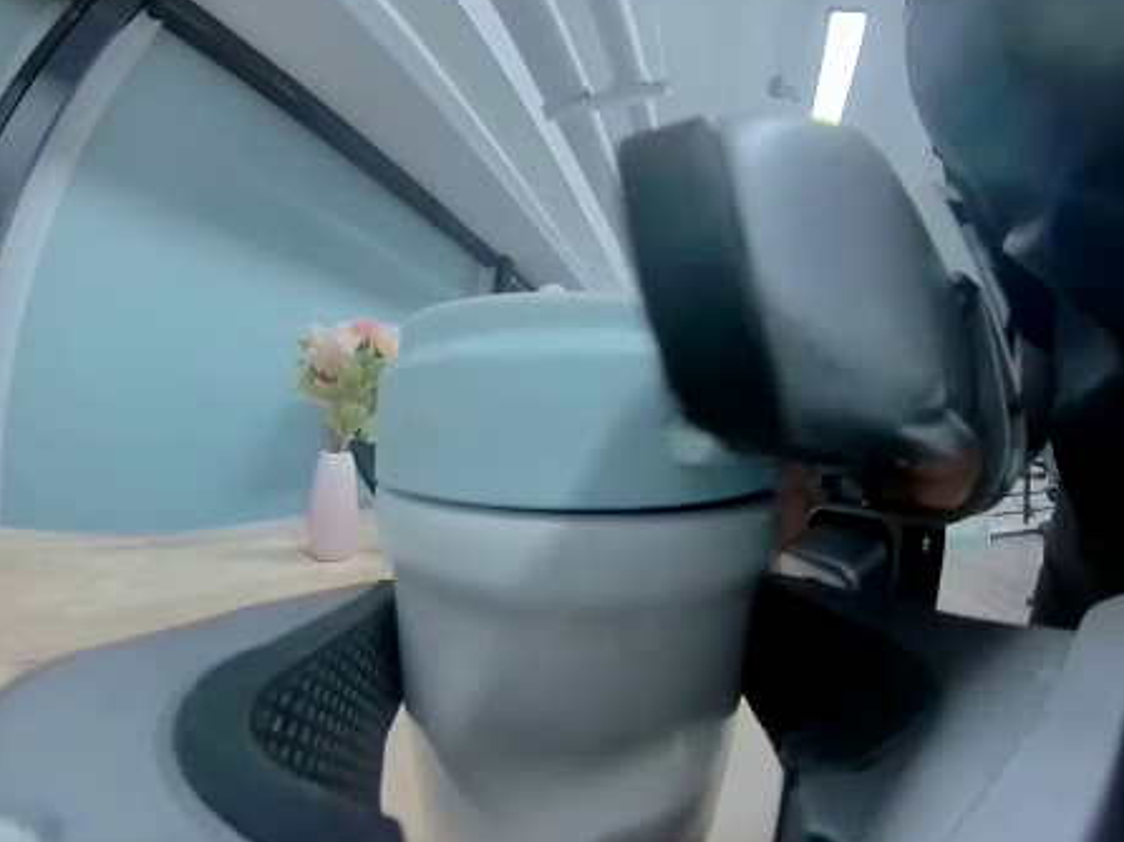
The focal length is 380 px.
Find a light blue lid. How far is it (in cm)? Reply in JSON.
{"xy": [527, 402], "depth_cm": 4.8}
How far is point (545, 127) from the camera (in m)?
1.23
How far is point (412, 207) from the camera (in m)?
1.29
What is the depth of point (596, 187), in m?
1.54
